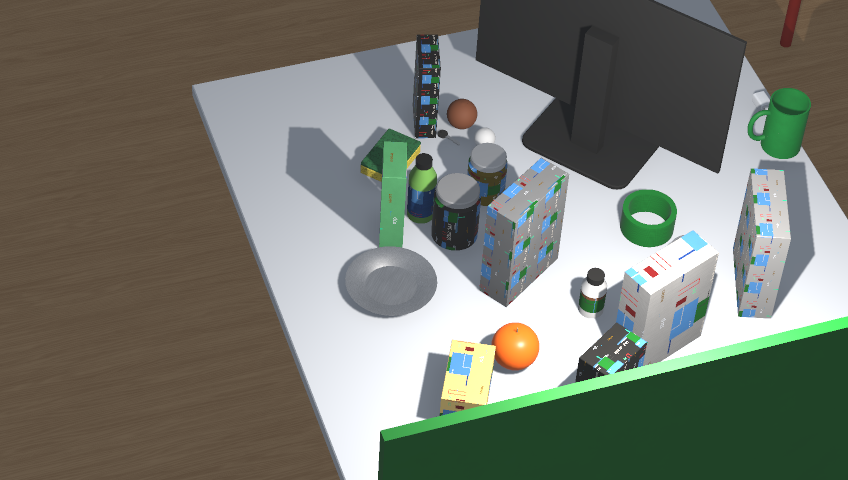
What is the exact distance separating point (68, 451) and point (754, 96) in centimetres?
153.2

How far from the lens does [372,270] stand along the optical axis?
12.504ft

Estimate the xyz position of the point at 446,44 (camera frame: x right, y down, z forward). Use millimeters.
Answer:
(43, -376, 4215)

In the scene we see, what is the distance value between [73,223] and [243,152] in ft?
3.099

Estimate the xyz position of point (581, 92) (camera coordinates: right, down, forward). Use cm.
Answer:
(28.3, -26.5, 393.8)

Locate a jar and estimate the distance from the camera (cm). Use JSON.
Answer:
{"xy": [456, 212], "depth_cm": 377.8}

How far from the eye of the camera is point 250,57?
5203mm

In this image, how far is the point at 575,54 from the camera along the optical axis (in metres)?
3.925

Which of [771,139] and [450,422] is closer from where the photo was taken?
[450,422]

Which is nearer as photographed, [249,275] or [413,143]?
[413,143]

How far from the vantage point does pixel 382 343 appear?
145.99 inches

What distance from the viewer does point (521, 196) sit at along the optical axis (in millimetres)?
3655

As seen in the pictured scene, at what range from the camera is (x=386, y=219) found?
379.7cm

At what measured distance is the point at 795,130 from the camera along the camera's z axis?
3.994m

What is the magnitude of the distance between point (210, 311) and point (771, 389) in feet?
5.383

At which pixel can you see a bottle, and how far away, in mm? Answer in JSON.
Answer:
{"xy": [593, 294], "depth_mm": 3720}

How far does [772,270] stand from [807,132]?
149.0 cm

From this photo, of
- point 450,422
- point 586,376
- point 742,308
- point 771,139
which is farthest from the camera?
point 771,139

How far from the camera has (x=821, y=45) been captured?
5.323 metres
